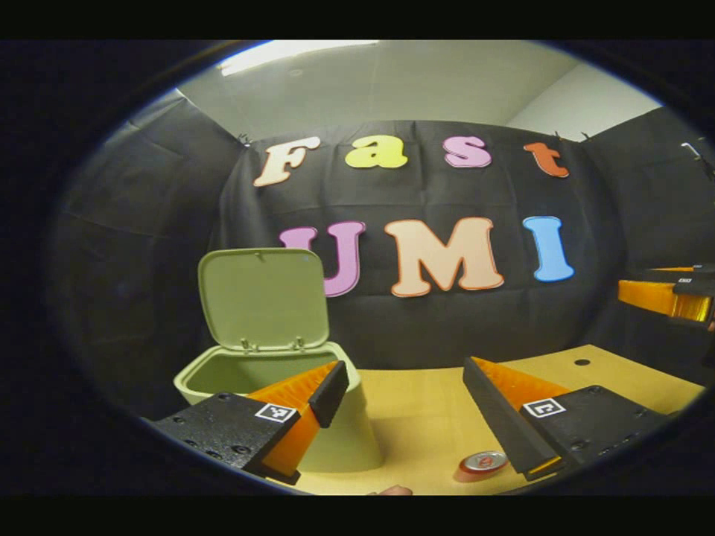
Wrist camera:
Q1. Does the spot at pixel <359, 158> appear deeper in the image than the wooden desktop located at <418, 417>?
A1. Yep

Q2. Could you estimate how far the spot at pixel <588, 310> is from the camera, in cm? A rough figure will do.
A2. About 52 cm

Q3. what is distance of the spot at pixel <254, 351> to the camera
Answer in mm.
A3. About 330 mm

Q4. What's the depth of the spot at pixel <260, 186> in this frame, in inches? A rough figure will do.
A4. About 35 in

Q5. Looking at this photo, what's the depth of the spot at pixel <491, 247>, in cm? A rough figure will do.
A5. About 63 cm

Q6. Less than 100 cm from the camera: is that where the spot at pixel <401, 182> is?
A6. Yep

